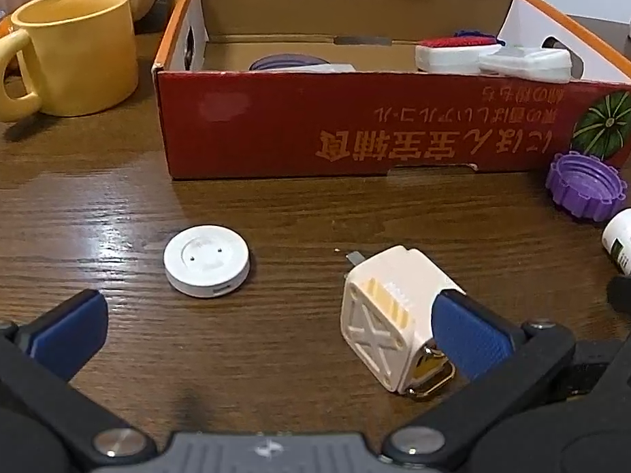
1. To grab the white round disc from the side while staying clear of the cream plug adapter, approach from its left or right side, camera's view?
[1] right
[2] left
[2] left
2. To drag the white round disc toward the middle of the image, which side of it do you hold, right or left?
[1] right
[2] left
[1] right
